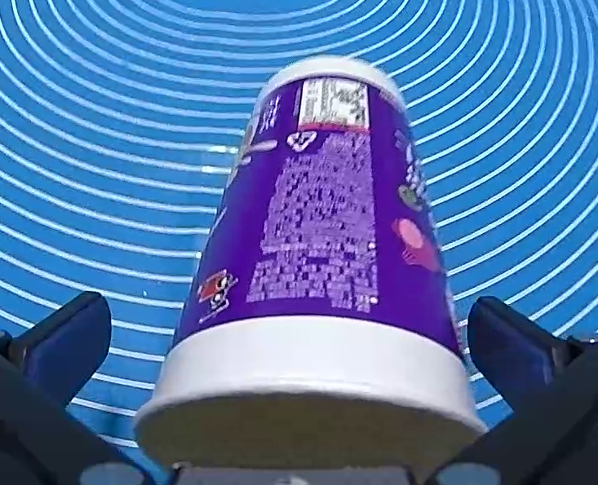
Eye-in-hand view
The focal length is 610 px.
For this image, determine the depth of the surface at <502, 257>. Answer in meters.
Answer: about 0.220 meters
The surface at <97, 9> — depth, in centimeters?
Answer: about 28.1 centimeters
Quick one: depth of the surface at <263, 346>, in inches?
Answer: about 4.0 inches
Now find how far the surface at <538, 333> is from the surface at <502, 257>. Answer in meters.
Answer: about 0.110 meters
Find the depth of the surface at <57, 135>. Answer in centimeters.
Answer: about 23.3 centimeters
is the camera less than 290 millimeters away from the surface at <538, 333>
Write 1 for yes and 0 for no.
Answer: 1
